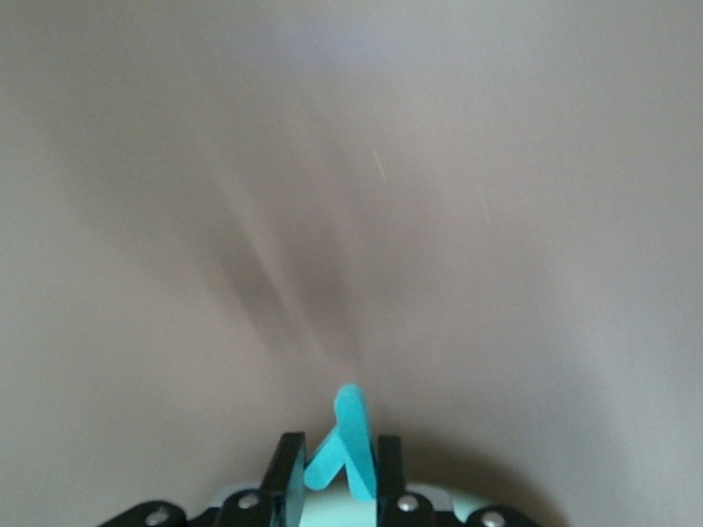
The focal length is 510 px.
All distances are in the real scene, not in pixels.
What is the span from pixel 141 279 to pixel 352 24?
129mm

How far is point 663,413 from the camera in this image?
0.611ft

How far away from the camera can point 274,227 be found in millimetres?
196

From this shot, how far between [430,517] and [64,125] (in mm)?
192

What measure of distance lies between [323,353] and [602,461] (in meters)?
0.121

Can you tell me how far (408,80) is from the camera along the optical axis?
175mm

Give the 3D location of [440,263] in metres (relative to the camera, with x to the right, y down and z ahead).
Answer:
(0.034, 0.000, 0.188)

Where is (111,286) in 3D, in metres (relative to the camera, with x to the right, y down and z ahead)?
(-0.100, 0.010, 0.215)

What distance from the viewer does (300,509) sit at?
148 millimetres

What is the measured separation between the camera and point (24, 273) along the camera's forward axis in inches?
8.67

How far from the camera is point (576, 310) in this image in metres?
0.183

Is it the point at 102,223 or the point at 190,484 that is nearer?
the point at 102,223

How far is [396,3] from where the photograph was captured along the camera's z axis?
0.559ft

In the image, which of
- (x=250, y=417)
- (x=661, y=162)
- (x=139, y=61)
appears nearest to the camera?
(x=661, y=162)

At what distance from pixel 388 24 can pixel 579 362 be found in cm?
14.1

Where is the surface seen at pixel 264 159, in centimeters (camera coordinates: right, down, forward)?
(-3.2, -3.9, 19.1)

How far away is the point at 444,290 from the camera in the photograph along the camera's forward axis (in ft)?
0.624

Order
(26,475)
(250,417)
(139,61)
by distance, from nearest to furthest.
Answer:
(139,61)
(250,417)
(26,475)

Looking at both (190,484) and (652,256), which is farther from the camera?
(190,484)

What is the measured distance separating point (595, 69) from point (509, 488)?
16.5cm

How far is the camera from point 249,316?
8.15 inches

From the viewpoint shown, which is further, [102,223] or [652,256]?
[102,223]
